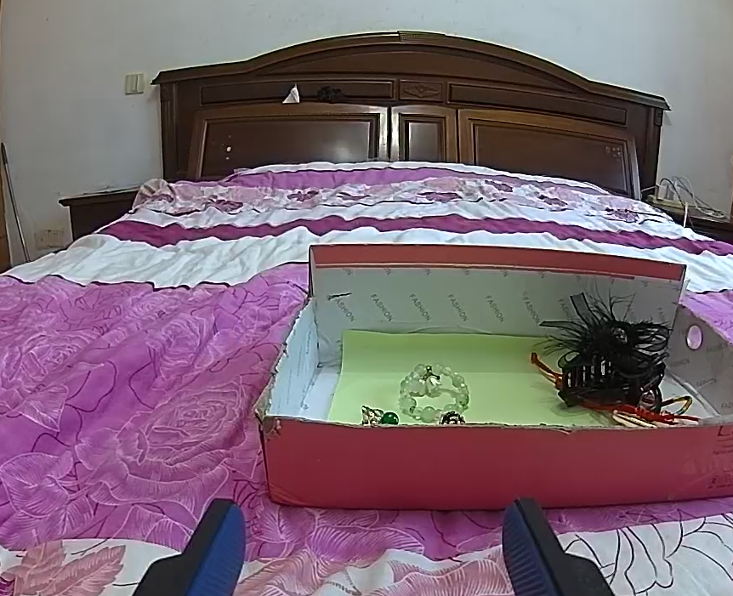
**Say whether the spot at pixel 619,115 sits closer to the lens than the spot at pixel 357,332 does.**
no

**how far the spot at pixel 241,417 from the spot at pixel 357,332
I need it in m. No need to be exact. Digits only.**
0.1

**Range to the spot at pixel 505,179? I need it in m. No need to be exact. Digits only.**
1.5

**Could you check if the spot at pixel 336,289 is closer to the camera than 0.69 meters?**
yes

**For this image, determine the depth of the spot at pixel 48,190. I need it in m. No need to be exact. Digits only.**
2.0

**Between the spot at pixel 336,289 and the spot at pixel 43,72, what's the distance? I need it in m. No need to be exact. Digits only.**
2.3

